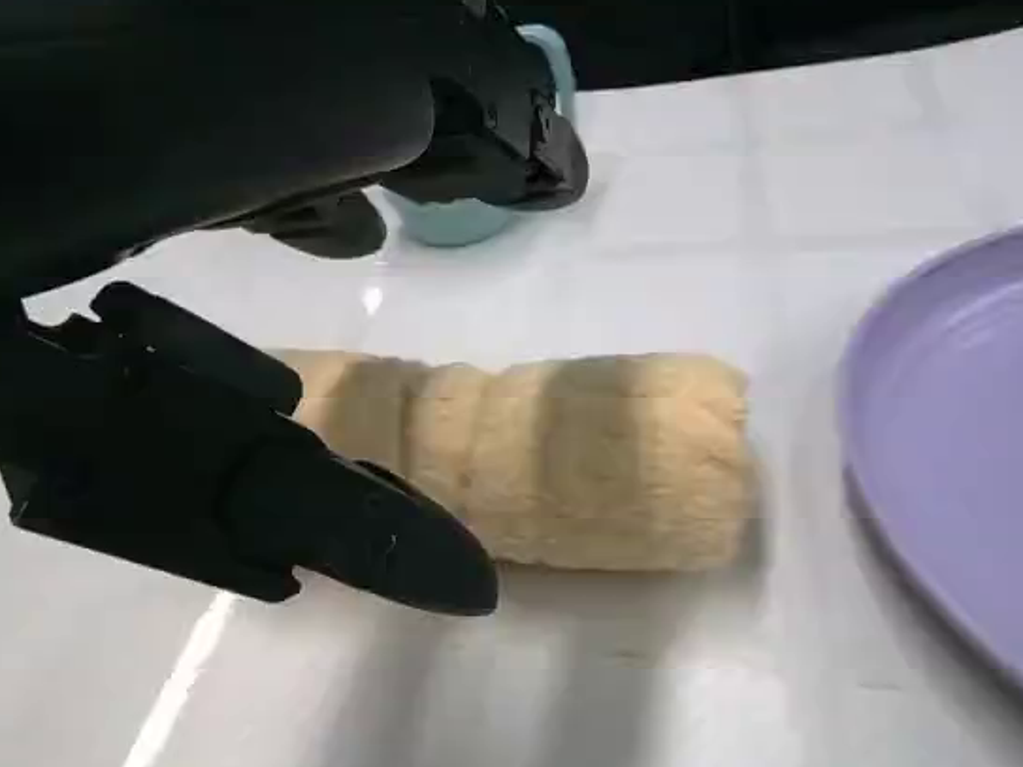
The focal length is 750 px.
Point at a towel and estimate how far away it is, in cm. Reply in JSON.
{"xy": [568, 460], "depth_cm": 19.5}
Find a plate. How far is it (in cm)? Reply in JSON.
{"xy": [963, 432], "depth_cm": 21.6}
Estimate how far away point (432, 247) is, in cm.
38.8
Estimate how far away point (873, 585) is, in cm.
19.7
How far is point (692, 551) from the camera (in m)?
0.188
